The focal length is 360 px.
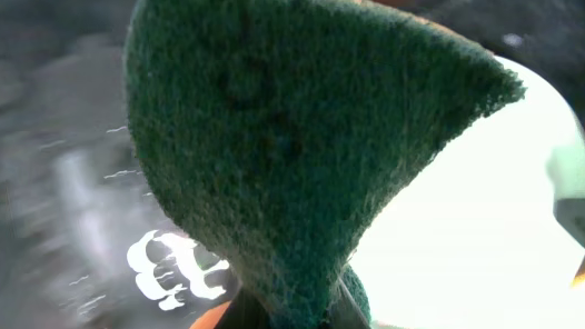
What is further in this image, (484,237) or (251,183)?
(484,237)

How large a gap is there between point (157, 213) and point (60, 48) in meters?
0.10

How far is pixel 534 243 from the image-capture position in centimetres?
23.4

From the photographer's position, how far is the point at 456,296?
9.33 inches

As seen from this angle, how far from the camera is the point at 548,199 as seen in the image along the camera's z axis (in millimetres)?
228

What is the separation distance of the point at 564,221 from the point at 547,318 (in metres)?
0.07

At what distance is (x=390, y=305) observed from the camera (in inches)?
9.10

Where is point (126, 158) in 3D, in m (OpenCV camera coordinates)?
(-0.092, -0.003, 0.199)

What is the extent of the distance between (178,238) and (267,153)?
166 mm

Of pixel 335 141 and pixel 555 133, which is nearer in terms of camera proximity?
pixel 335 141

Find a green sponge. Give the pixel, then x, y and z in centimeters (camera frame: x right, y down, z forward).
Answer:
(290, 143), at (0.0, -0.4, 6.1)

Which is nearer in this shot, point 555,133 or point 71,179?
point 71,179

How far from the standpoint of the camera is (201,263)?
8.44 inches

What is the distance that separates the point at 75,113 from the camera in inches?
7.54

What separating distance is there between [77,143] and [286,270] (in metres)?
0.18

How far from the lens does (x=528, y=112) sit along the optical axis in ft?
0.71

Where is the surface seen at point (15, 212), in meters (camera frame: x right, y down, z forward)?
(-0.151, 0.026, 0.196)

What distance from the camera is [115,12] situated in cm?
18.6
